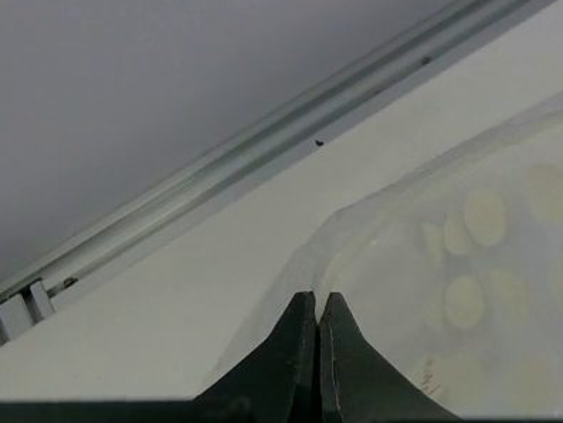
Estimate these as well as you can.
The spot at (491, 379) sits 34 centimeters from the camera.
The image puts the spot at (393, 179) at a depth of 40 centimeters.
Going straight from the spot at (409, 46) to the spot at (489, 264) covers 20 centimeters.
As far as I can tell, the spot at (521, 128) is 40 centimeters from the camera.
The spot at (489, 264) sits 37 centimeters from the camera.
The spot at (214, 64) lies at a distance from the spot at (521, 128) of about 23 centimeters.
